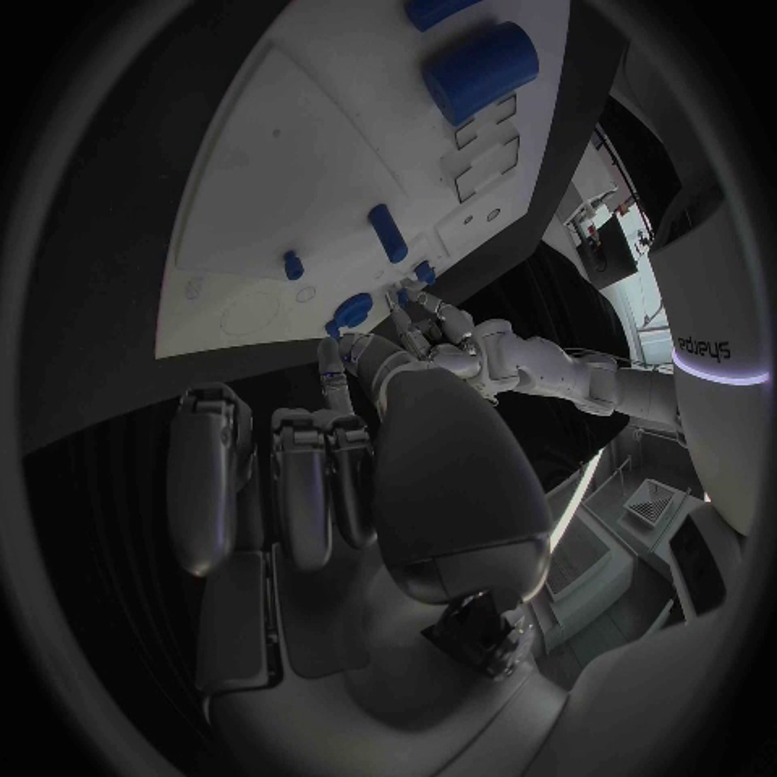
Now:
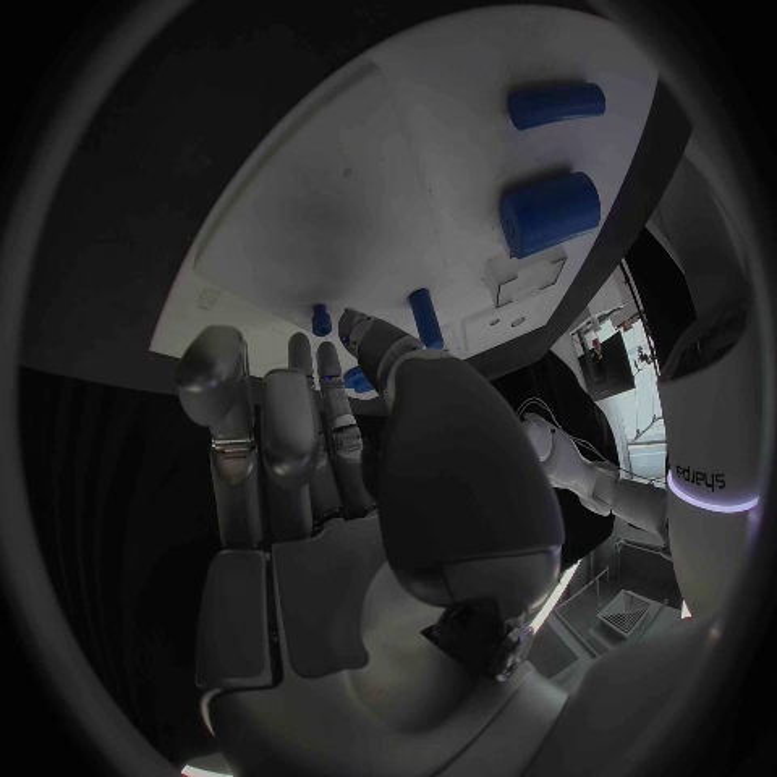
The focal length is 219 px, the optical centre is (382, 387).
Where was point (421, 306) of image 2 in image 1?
[382, 222]
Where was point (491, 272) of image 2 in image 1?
[445, 169]
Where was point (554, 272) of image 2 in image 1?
[512, 152]
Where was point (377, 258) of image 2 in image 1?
[328, 192]
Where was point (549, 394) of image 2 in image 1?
[551, 287]
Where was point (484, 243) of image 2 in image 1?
[430, 144]
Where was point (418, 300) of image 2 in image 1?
[377, 217]
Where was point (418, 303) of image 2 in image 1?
[378, 220]
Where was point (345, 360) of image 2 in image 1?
[331, 298]
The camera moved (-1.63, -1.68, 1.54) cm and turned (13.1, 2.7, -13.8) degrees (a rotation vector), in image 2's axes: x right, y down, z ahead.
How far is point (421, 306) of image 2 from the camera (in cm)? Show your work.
Same point in image 1: (382, 222)
Lens distortion: too large to triangulate
Estimated depth ≈ 15.0 cm
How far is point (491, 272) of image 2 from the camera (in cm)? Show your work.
Same point in image 1: (445, 169)
Lens distortion: too large to triangulate
Estimated depth ≈ 16.1 cm
